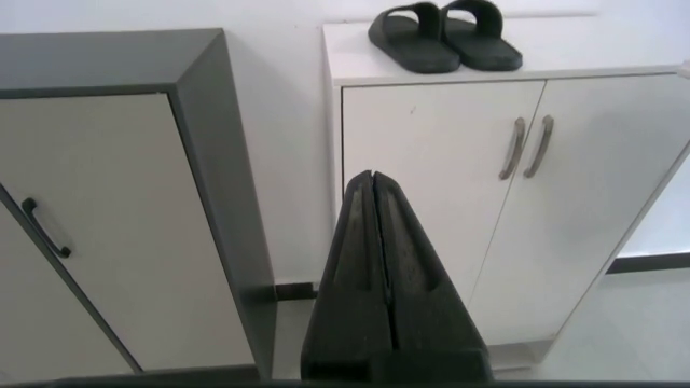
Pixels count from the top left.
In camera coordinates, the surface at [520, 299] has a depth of 64.4cm.
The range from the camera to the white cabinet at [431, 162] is 42.6cm.
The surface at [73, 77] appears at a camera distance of 36.1cm.
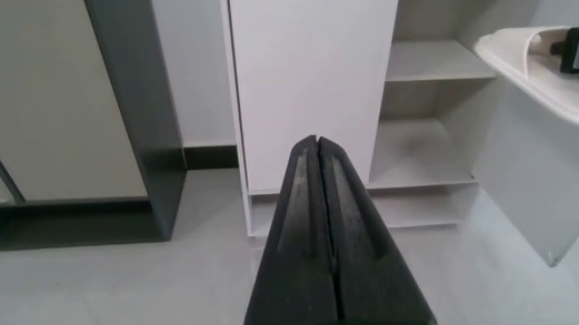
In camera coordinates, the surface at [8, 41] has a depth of 46.6cm.
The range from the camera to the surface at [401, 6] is 69.9cm.
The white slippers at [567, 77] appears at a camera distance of 32.2cm.
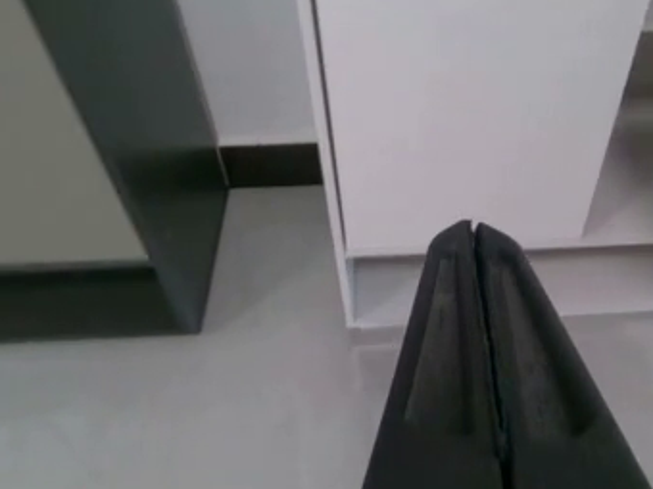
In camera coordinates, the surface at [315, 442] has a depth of 60.8cm.
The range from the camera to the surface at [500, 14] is 41.4cm.
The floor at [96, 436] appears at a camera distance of 63.6cm.
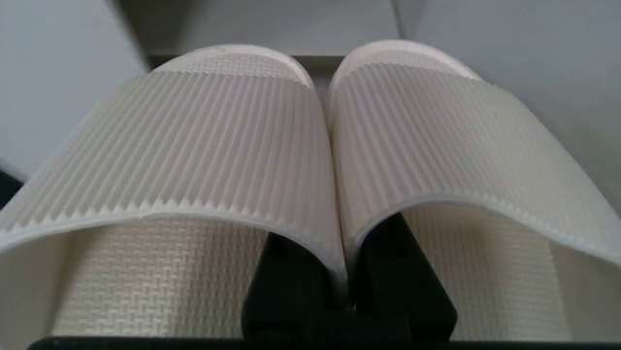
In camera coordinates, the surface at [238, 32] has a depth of 37.9cm.
